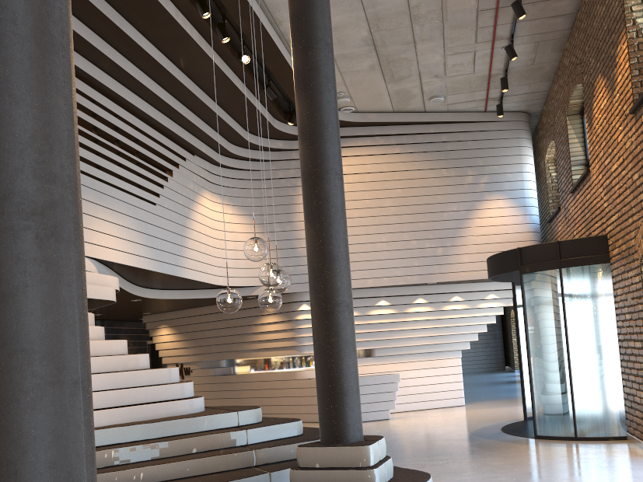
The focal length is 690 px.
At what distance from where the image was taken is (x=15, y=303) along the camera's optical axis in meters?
1.52

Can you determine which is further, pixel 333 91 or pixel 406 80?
pixel 406 80

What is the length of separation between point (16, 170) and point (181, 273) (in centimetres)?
1001

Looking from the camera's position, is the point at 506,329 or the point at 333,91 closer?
the point at 333,91

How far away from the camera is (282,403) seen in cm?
1463

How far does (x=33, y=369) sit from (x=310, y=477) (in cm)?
434

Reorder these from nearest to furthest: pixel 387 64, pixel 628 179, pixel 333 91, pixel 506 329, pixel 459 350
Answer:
1. pixel 333 91
2. pixel 628 179
3. pixel 387 64
4. pixel 459 350
5. pixel 506 329

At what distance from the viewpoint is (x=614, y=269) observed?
9077mm

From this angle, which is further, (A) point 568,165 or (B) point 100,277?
(A) point 568,165

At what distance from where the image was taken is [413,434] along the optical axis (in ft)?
36.3

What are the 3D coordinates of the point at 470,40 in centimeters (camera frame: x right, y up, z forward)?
(233, 311, 1103)

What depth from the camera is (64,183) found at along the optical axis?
1672mm

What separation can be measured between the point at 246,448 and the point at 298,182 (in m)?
7.91

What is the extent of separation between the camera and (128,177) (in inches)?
393

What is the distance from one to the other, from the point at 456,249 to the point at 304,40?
337 inches

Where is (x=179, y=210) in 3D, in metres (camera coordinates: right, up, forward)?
(-2.38, 0.51, 11.70)

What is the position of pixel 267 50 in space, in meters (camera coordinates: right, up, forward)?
(-0.78, 2.78, 10.44)

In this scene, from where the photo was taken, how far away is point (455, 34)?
10.8m

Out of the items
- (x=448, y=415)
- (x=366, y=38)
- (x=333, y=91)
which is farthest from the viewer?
(x=448, y=415)

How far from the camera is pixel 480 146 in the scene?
47.1ft

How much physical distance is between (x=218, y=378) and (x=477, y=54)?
9078 millimetres

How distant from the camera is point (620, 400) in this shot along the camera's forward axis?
895 centimetres

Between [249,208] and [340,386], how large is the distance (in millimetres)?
8637
